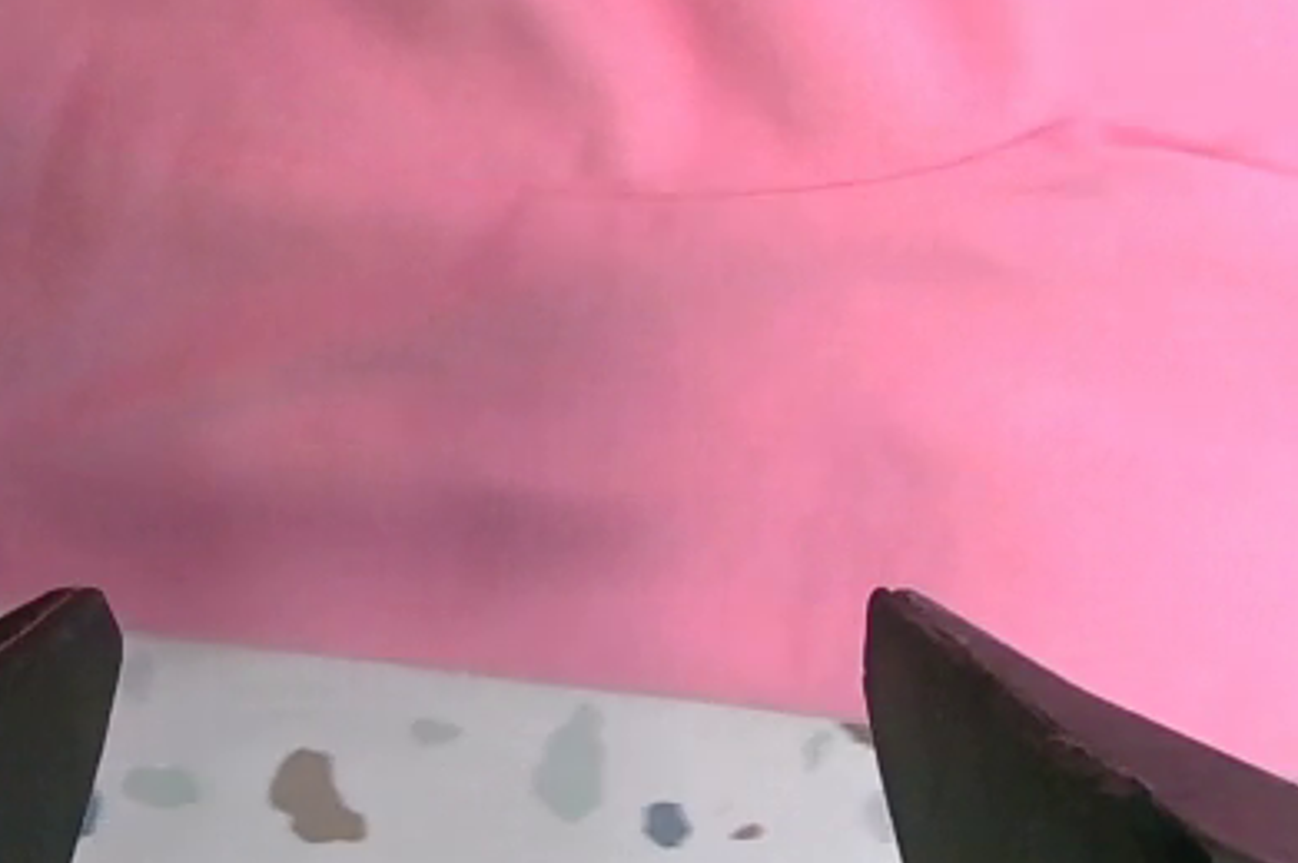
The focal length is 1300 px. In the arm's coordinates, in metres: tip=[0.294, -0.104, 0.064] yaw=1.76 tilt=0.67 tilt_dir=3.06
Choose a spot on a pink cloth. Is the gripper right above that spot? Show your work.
Pink cloth: pixel (516, 134)
Going straight down, the gripper lands at: (422, 488)
Error right in the picture ~ 0.014 m
Error up in the picture ~ 0.054 m
Picture right, in the arm's axes = (cos(yaw), sin(yaw)) = (cos(1.76), sin(1.76)) = (-0.188, 0.982)
Picture up, in the arm's axes = (-sin(yaw), cos(yaw)) = (-0.982, -0.188)
Move = error right * picture right + error up * picture up = 0.014 * (-0.188, 0.982) + 0.054 * (-0.982, -0.188) = (-0.056, 0.004) m
Target = tip + move = (0.294, -0.104) + (-0.056, 0.004) = (0.238, -0.100) m
Length of the move = sqrt((-0.056)**2 + 0.004**2) = 0.056 m
Lined up (within 0.02 m)? 0.056 >= 0.02, so no
